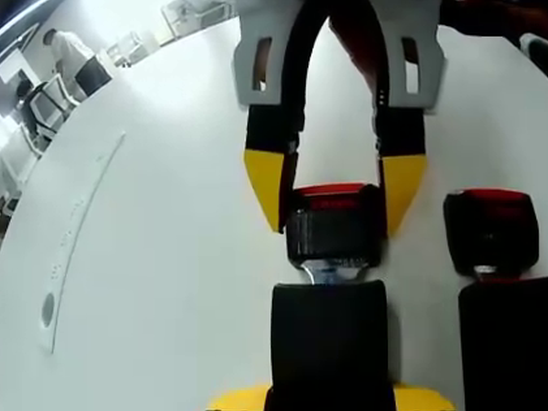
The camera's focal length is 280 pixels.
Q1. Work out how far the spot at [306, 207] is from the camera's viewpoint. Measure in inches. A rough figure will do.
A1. Maybe 6 inches.

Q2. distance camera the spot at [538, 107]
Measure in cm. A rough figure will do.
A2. 16 centimeters from the camera.

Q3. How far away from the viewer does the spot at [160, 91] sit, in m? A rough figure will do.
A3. Looks like 0.36 meters.

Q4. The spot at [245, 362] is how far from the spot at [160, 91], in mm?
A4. 376 millimeters

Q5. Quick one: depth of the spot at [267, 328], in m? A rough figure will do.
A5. It's about 0.13 meters away.

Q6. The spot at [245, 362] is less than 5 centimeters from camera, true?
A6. no

